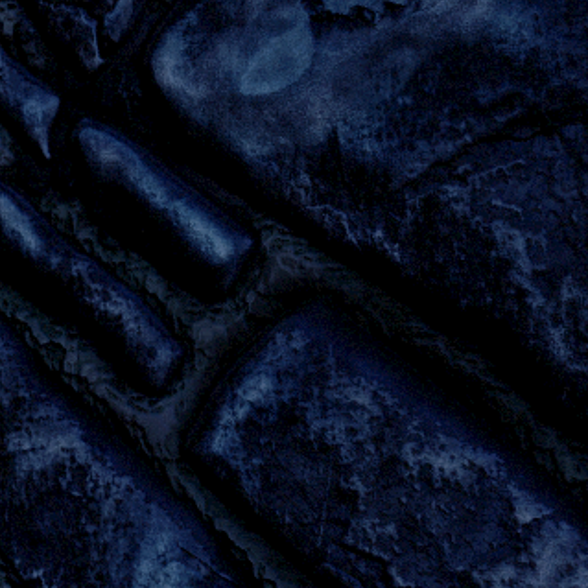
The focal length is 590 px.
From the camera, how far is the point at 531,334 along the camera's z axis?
34.5 inches

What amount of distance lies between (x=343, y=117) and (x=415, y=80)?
0.45 ft

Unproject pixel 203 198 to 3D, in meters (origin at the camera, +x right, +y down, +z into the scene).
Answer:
(-0.16, -0.17, 1.12)

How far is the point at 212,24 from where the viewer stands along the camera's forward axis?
3.67 feet

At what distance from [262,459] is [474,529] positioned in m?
0.38

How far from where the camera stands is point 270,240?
106cm

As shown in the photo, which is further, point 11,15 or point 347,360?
point 11,15

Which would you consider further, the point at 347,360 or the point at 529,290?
the point at 347,360

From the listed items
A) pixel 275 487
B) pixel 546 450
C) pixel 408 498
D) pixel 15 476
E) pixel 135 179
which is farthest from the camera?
pixel 15 476

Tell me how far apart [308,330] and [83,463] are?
1.71 feet

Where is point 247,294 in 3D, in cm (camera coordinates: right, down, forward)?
(-7, 0, 107)

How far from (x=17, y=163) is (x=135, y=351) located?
0.47 m

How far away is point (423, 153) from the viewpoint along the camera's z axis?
3.13 ft

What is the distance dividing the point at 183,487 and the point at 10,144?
77cm

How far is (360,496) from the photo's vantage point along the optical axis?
0.98 meters

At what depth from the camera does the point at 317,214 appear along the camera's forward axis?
1.03m

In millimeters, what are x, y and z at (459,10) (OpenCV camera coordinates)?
(276, -467, 938)

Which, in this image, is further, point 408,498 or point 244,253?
point 244,253

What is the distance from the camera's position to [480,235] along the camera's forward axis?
3.00 feet

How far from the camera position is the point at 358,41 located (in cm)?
101

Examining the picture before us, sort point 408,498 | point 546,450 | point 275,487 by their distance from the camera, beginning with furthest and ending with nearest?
point 275,487, point 408,498, point 546,450

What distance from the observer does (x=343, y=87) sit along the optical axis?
1.01m

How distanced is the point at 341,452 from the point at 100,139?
75 cm
